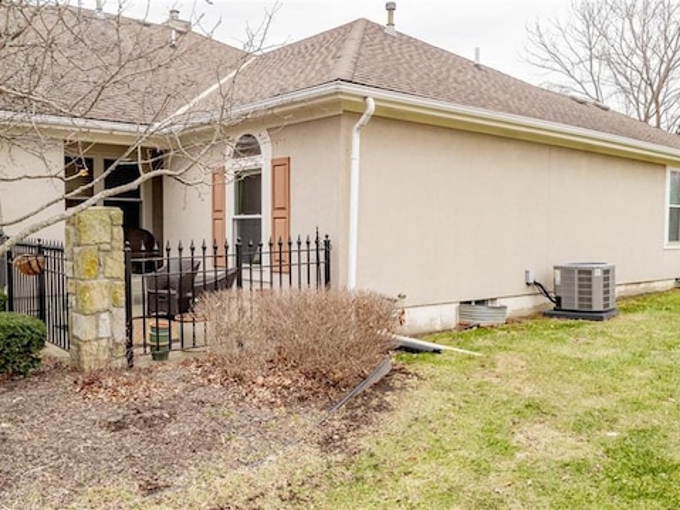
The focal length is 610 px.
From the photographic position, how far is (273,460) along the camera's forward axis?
12.9ft

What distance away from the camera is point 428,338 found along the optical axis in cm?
792

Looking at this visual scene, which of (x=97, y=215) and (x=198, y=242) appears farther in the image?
(x=198, y=242)

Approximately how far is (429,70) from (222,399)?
6.27 metres

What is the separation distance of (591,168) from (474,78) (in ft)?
8.80

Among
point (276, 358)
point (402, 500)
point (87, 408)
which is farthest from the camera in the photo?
point (276, 358)

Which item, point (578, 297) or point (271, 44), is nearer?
point (271, 44)

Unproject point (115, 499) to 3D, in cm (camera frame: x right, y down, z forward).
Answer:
(-125, 136, 332)

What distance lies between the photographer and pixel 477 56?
11.7 meters

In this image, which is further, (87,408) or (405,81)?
(405,81)

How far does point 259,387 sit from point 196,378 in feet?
2.05

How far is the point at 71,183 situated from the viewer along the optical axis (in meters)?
10.3

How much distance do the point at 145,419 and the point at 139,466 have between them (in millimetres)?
688

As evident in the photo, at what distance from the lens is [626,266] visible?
1181 centimetres

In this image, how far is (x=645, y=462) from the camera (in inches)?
159

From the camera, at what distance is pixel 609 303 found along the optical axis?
957 centimetres

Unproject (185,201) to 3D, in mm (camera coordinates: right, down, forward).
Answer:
(-2576, -897, 9974)

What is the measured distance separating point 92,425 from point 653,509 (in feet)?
11.7

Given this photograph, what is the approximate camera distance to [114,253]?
5.52m

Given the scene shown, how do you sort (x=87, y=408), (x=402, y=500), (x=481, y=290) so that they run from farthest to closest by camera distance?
(x=481, y=290) → (x=87, y=408) → (x=402, y=500)

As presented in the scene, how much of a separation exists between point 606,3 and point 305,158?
26.1 meters

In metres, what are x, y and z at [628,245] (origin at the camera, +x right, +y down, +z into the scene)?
(5.50, -0.19, 11.78)

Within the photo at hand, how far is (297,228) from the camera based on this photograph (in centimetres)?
780
